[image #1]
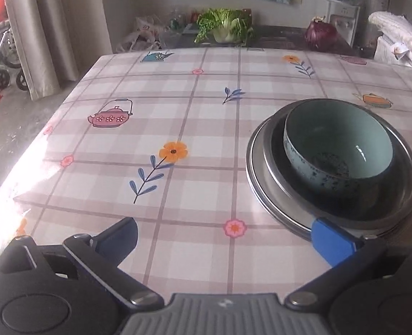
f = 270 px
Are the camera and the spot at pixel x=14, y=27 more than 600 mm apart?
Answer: Yes.
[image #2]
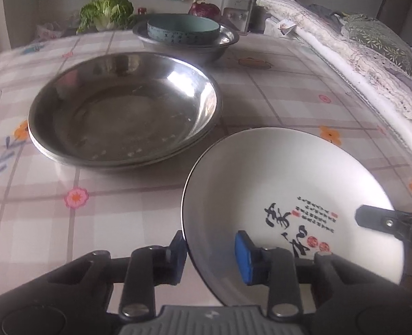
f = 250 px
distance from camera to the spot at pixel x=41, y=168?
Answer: 202 mm.
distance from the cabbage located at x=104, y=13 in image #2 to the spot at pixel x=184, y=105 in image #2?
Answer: 505 mm.
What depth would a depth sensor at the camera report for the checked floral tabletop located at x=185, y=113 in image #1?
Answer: 387 mm.
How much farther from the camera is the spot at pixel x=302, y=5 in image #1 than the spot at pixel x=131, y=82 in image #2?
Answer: 1444 mm.
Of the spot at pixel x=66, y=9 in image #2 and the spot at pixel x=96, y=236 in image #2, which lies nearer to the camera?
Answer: The spot at pixel x=96, y=236 in image #2.
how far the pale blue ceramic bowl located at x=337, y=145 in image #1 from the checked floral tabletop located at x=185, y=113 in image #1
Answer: 216 mm.
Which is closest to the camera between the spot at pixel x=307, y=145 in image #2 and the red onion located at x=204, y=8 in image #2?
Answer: The spot at pixel x=307, y=145 in image #2.
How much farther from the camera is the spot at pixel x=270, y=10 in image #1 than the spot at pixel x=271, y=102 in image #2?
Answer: 1493 mm.
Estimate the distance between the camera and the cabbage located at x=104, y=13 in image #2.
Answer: 548 mm.
